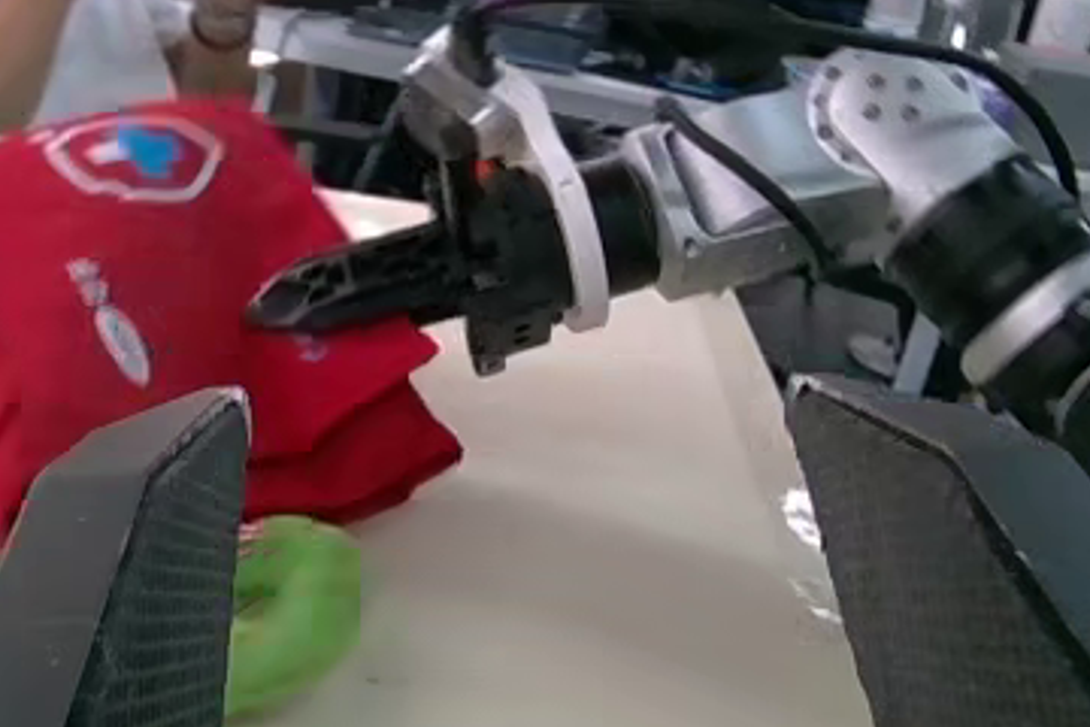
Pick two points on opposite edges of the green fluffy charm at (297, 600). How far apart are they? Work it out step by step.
Real size ≈ 5.0 cm
Opposite edges: (290, 696), (304, 518)
Size in pixels = sqrt((304 - 290)^2 + (696 - 518)^2) = 179 px
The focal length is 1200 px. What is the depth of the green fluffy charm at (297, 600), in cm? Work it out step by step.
Distance from the camera = focal length * real size / size in pixels = 1200 * 5.0 / 179 = 33.5 cm
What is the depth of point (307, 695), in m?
0.316
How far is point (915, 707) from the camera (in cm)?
8.1
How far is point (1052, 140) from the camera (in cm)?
41.0
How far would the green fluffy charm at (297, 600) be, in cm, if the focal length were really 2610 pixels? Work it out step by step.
Distance from the camera = focal length * real size / size in pixels = 2610 * 5.0 / 179 = 72.9 cm
